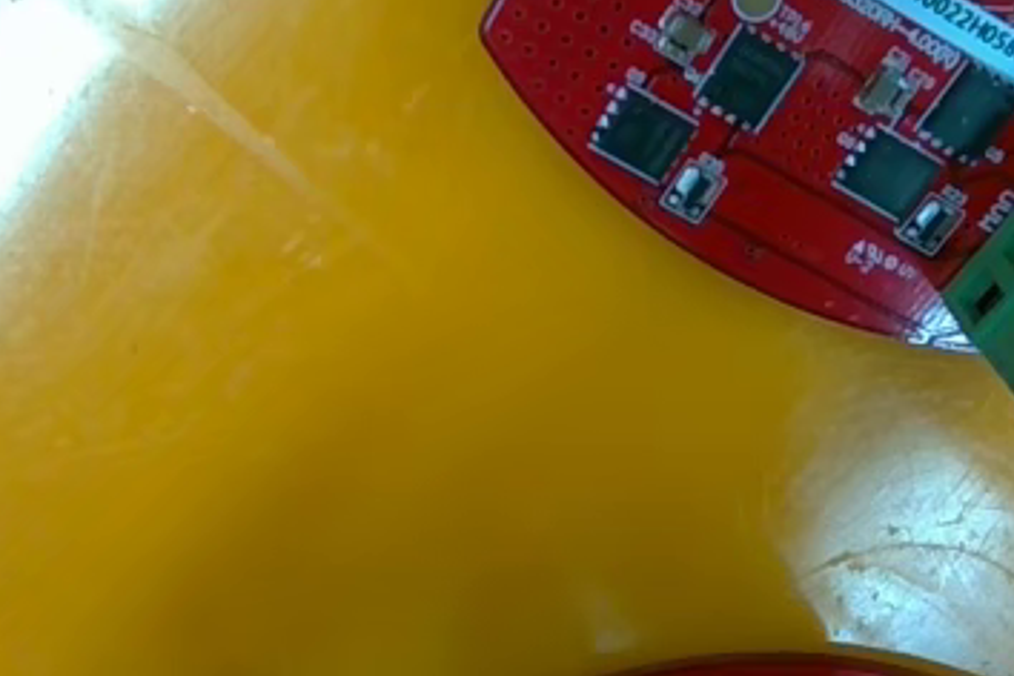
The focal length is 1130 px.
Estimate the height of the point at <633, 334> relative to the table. 0.000 meters
